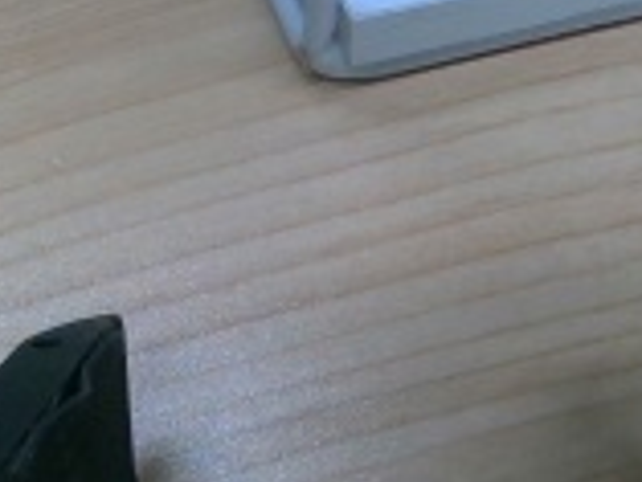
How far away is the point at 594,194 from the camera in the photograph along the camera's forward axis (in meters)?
0.13

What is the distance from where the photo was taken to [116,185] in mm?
131

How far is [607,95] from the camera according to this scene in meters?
0.14

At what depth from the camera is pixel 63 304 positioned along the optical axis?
11.9cm

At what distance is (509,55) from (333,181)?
3.9cm

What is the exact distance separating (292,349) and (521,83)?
2.35 inches

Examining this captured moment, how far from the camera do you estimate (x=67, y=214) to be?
12.8cm

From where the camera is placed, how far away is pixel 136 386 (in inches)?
4.40

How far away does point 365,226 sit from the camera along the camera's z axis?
127 millimetres

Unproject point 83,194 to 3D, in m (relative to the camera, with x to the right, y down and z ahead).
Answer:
(-0.035, -0.007, 0.130)

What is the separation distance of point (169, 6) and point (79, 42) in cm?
1.7

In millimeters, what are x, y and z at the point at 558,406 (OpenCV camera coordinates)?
(30, 21, 111)

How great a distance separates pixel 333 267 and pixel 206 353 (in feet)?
0.07

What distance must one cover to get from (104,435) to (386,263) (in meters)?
0.05

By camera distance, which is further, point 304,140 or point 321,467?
point 304,140

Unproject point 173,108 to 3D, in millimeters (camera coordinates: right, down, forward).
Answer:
(-23, -20, 140)

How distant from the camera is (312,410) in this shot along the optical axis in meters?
0.11

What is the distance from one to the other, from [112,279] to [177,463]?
0.03m

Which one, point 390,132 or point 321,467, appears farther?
point 390,132

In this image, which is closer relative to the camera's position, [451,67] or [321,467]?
[321,467]

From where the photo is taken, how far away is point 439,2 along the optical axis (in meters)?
0.13
